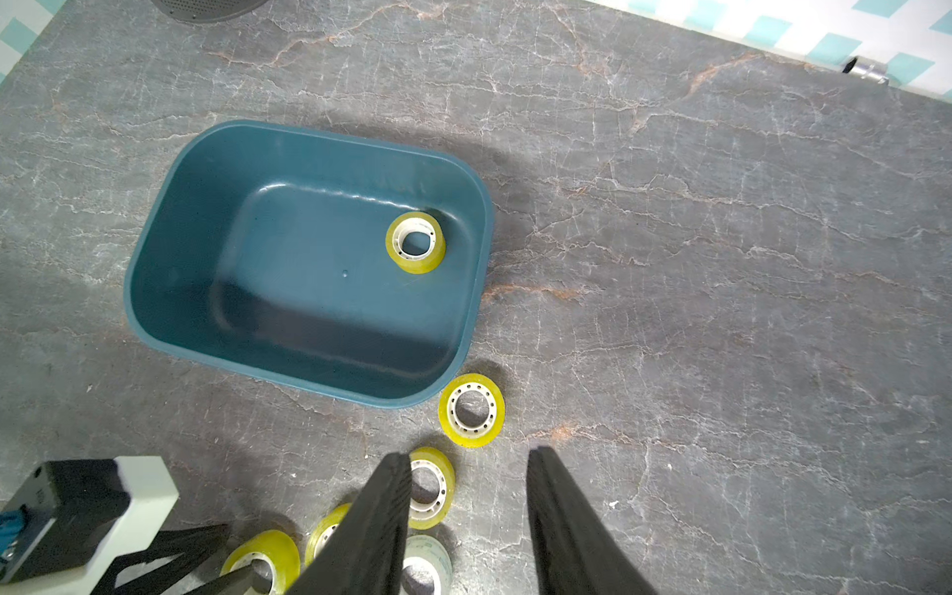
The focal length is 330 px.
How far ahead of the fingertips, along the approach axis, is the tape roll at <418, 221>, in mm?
Estimated 209 mm.
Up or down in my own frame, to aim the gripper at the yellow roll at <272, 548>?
The gripper should go down.
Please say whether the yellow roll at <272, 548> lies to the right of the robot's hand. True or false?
False.
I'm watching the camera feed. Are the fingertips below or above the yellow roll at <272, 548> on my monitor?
In the photo, the fingertips are above the yellow roll at <272, 548>.
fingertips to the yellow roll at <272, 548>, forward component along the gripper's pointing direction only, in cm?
Looks like 6.9 cm.
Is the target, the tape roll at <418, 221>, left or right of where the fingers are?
That's left.
